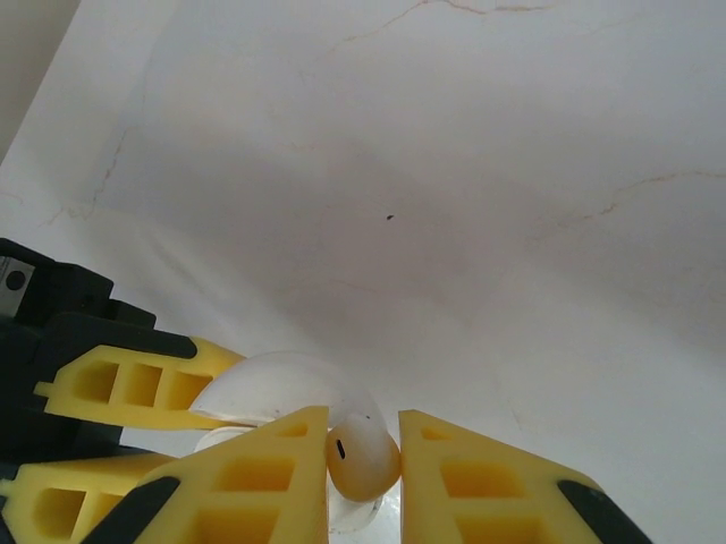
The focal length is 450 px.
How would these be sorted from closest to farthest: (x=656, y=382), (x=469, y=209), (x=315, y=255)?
1. (x=656, y=382)
2. (x=469, y=209)
3. (x=315, y=255)

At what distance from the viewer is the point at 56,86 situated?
462 mm

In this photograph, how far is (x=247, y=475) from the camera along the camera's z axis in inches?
2.81

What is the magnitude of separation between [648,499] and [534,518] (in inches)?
5.77

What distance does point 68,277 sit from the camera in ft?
0.493

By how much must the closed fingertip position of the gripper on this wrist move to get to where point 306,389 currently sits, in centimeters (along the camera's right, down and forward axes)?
(-1.3, -0.7, 0.6)

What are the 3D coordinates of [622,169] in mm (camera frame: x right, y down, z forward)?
(111, -44, 187)

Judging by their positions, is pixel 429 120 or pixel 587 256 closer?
pixel 587 256

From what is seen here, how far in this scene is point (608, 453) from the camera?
17.2 cm

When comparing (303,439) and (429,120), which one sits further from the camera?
(429,120)

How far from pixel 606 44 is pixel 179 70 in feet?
1.009

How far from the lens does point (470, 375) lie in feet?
0.668

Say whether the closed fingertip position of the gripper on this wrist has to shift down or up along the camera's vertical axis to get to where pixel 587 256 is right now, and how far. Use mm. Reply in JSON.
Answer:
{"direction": "up", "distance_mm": 40}

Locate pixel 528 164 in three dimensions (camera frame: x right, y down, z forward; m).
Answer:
(0.078, -0.050, 0.207)

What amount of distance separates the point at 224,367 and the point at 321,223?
14.9 cm

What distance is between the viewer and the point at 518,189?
20.7cm

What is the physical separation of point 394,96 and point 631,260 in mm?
149

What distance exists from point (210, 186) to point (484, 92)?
19.4 cm

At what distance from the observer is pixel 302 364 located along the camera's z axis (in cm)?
10.4

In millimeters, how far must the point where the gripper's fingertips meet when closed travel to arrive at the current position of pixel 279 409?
20

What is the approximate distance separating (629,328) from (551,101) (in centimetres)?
10.8

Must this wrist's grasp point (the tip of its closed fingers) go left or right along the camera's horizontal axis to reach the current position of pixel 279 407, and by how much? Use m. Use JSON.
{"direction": "left", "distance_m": 0.019}

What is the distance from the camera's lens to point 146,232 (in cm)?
34.1

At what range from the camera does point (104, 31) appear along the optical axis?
430mm

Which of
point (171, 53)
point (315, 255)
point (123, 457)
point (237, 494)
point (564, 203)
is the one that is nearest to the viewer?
point (237, 494)

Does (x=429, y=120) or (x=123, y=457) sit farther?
(x=429, y=120)

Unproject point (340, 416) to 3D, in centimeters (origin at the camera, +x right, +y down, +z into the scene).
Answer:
(-0.4, 3.1, 9.6)
